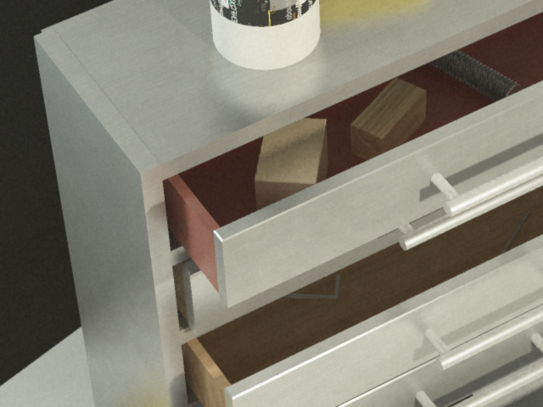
Checking: how far is the box @ (291,160) from the hex key @ (319,297)?
Options: 23cm | 11cm
-> 23cm
What's the depth of the box @ (291,160) in this frame?
Options: 296cm | 148cm
-> 148cm
Judge whether the block @ (389,119) lies more than 100cm away from the camera.
Options: Yes | No
-> Yes
How far would I have to move to get from pixel (464,391) to the block @ (389,119) in a straight line?
Options: 13cm | 29cm | 3cm | 6cm
-> 29cm
Give me the depth of pixel (464,391).
Options: 538cm | 304cm | 172cm
-> 172cm
How much is the distance from pixel (311,79) to pixel (433,134)?
Options: 15cm | 26cm | 9cm
-> 9cm
In three-dimensional space, how far apart are pixel (125,97) and pixel (33,173)?
Options: 48cm | 24cm | 12cm
-> 48cm
What depth does the camera see the hex key @ (319,297) at?
Options: 99cm | 286cm | 169cm | 58cm
-> 169cm
